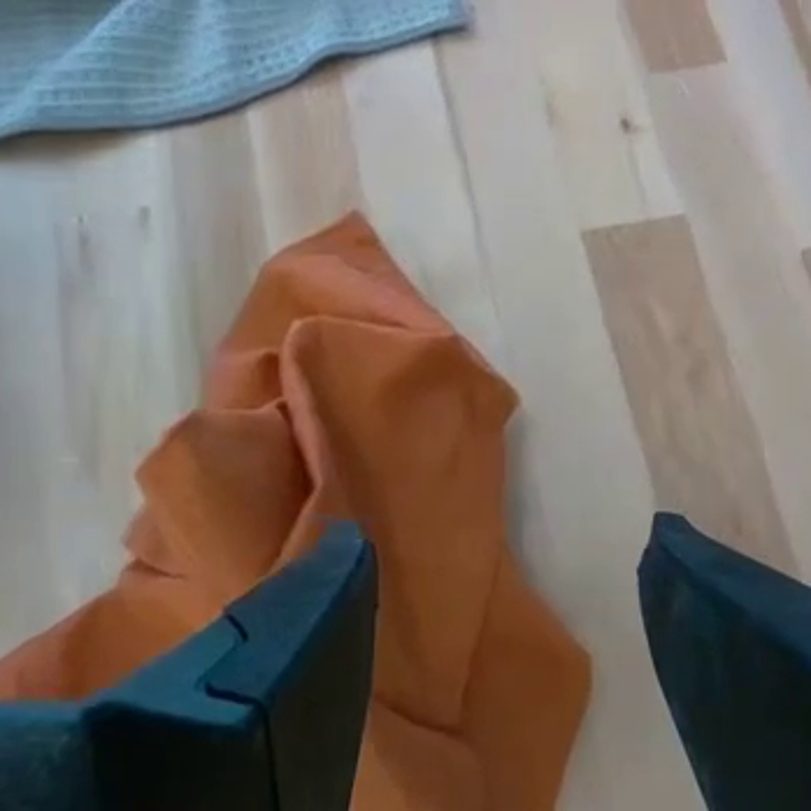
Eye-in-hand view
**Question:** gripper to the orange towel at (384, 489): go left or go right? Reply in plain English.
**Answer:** Relative to the gripper, the orange towel at (384, 489) is on the left.

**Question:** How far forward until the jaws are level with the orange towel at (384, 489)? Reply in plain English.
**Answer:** The forward distance from the fingertips along the gripper's axis to the orange towel at (384, 489) is 0.102 m.

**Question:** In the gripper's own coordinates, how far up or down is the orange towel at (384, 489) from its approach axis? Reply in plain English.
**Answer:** The up/down move of the end effector in its own frame that lines it up with the orange towel at (384, 489) is 0.036 m down.

